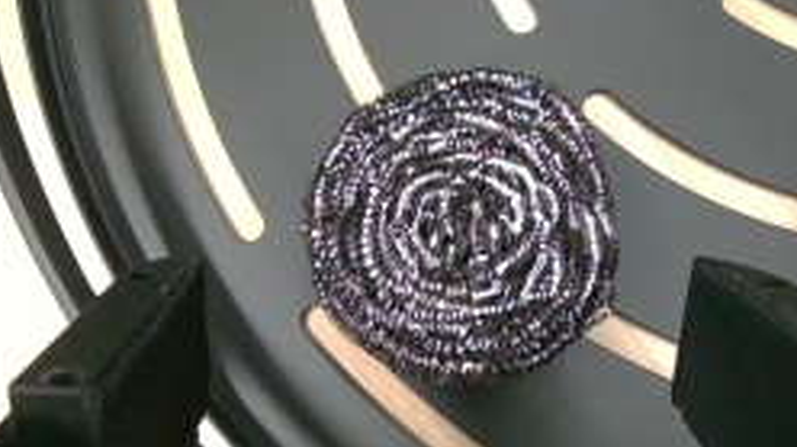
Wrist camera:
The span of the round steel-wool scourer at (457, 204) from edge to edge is 5.4 centimetres.
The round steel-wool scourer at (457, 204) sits 12.2 centimetres from the camera.
